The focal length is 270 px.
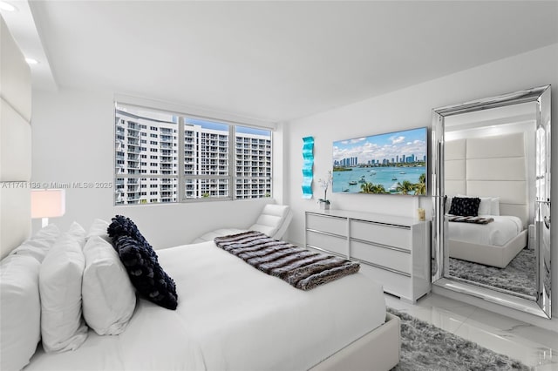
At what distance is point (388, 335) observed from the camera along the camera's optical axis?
176cm

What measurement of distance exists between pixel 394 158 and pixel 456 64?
1.23 m

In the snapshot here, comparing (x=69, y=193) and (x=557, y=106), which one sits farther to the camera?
(x=69, y=193)

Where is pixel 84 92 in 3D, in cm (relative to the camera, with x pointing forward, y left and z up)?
(350, 256, 122)

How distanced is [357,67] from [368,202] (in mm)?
1922

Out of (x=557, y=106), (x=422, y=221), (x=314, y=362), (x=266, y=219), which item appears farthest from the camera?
(x=266, y=219)

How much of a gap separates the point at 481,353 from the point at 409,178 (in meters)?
1.91

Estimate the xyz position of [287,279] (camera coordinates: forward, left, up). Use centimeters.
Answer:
(181, -6, -64)

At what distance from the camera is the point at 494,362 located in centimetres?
193

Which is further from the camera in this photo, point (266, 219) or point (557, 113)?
point (266, 219)

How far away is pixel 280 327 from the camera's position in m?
1.35

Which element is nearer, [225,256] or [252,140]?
[225,256]

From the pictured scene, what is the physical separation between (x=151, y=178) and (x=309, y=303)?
361 cm

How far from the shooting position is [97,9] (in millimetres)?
1904

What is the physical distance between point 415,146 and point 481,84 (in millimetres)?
886

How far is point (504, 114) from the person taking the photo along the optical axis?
8.57 ft

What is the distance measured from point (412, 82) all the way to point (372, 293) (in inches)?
104

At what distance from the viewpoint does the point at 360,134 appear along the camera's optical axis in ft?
13.1

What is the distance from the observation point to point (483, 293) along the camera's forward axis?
9.00 feet

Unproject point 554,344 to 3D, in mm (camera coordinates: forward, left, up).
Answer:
(2180, -2252, -1303)

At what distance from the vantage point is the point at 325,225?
3.93m

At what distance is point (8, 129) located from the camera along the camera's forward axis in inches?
55.7

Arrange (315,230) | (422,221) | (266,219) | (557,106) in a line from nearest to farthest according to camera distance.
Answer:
(557,106), (422,221), (315,230), (266,219)
